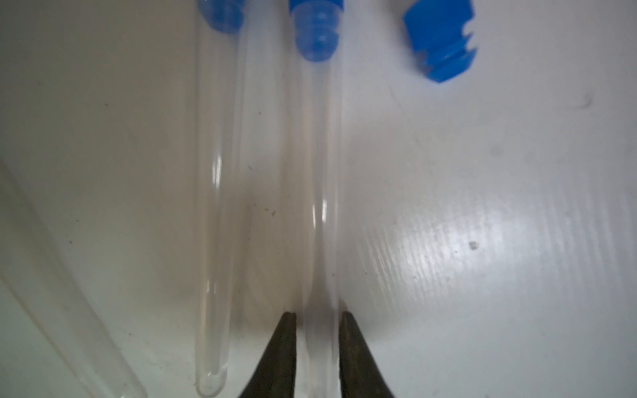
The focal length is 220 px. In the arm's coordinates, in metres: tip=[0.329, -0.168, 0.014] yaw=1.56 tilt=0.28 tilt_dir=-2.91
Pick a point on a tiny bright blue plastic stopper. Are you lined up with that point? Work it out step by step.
Tiny bright blue plastic stopper: at (222, 13)
Where the gripper would land: (318, 321)
Gap right in the picture ≈ -0.028 m
Gap up in the picture ≈ 0.107 m
Picture right, in the arm's axes = (cos(yaw), sin(yaw)) = (cos(1.56), sin(1.56)) = (0.011, 1.000)
Picture up, in the arm's axes = (-sin(yaw), cos(yaw)) = (-1.000, 0.011)
Move = gap right × picture right + gap up × picture up = -0.028 × (0.011, 1.000) + 0.107 × (-1.000, 0.011) = (-0.107, -0.027) m
Target = tip + move = (0.329, -0.168) + (-0.107, -0.027) = (0.222, -0.195) m
Length of the move = √((-0.107)² + (-0.027)²) = 0.110 m
Lined up (within 0.02 m)? 0.110 ≥ 0.02, so no
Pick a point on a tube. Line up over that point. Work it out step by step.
Tube: at (321, 31)
Where the gripper would land: (318, 321)
Gap right in the picture ≈ 0.002 m
Gap up in the picture ≈ 0.101 m
Picture right, in the arm's axes = (cos(yaw), sin(yaw)) = (cos(1.56), sin(1.56)) = (0.011, 1.000)
Picture up, in the arm's axes = (-sin(yaw), cos(yaw)) = (-1.000, 0.011)
Move = gap right × picture right + gap up × picture up = 0.002 × (0.011, 1.000) + 0.101 × (-1.000, 0.011) = (-0.101, 0.003) m
Target = tip + move = (0.329, -0.168) + (-0.101, 0.003) = (0.228, -0.165) m
Length of the move = √((-0.101)² + 0.003²) = 0.101 m
Lined up before the move (within 0.02 m)? 0.101 ≥ 0.02, so no
